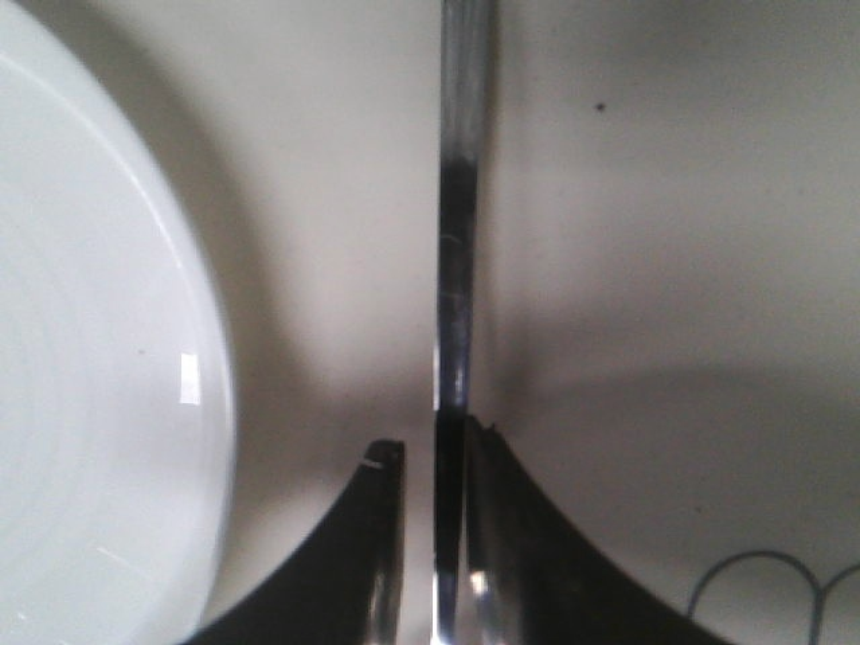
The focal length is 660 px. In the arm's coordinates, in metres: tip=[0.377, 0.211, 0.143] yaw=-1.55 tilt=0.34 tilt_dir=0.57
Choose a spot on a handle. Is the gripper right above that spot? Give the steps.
Handle: at (457, 242)
Where the gripper would land: (457, 459)
Gap right in the picture ≈ 0.001 m
Gap up in the picture ≈ 0.043 m
Picture right, in the arm's axes = (cos(yaw), sin(yaw)) = (cos(-1.55), sin(-1.55)) = (0.021, -1.000)
Picture up, in the arm's axes = (-sin(yaw), cos(yaw)) = (1.000, 0.021)
Move = gap right · picture right + gap up · picture up = 0.001 · (0.021, -1.000) + 0.043 · (1.000, 0.021) = (0.043, 0.000) m
Target = tip + move = (0.377, 0.211) + (0.043, 0.000) = (0.420, 0.211) m
Length of the move = √(0.043² + 0.000²) = 0.043 m
Lined up (within 0.02 m)? 0.043 ≥ 0.02, so no
